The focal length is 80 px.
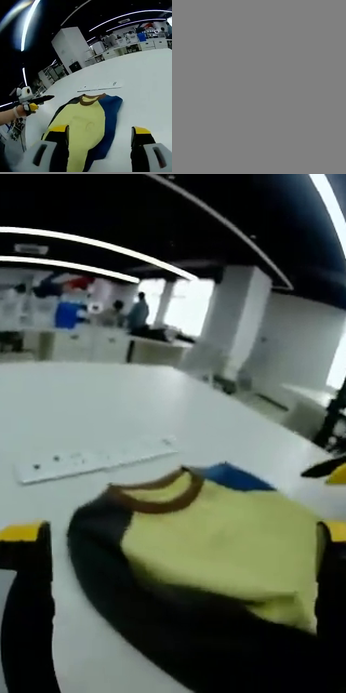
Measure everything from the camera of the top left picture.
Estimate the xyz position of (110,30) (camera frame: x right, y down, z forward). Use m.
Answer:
(1.791, -4.732, 4.765)

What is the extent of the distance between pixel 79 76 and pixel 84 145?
74.1 cm

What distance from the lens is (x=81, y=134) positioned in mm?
182

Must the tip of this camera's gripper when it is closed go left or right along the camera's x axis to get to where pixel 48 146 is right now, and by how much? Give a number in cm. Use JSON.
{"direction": "left", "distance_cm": 7.2}

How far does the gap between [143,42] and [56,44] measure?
3.237 metres

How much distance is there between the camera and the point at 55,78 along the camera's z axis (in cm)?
601.8

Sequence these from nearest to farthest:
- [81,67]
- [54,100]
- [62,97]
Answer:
[62,97], [54,100], [81,67]

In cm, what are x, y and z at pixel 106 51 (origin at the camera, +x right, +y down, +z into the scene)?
(56.7, -101.9, 200.5)

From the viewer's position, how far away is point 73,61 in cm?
292.0

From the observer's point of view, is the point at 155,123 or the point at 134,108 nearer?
the point at 155,123

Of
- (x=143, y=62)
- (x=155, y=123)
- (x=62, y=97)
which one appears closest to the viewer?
(x=155, y=123)

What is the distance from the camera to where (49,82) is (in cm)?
578.1

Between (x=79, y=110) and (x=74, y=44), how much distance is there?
298.0 cm

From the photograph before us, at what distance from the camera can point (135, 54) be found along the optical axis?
55.5cm

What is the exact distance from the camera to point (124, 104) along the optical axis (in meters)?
0.199

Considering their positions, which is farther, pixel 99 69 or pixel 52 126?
pixel 99 69

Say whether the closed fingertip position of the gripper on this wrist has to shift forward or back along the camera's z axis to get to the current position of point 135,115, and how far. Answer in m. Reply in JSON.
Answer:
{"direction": "forward", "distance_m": 0.028}

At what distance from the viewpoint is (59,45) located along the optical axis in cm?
279.9

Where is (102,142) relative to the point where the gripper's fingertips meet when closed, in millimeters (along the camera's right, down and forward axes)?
(0, 62, 12)

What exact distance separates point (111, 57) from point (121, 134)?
2213 mm

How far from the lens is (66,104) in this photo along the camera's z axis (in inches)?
14.26

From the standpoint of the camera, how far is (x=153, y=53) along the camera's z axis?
39.7 centimetres

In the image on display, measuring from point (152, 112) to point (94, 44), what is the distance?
2451 millimetres

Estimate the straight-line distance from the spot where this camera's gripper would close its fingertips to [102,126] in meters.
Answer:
0.066

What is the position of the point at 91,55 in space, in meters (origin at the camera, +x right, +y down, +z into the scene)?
(0.148, -1.052, 2.445)

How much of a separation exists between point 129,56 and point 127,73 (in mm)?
381

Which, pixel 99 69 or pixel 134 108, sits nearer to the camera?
pixel 134 108
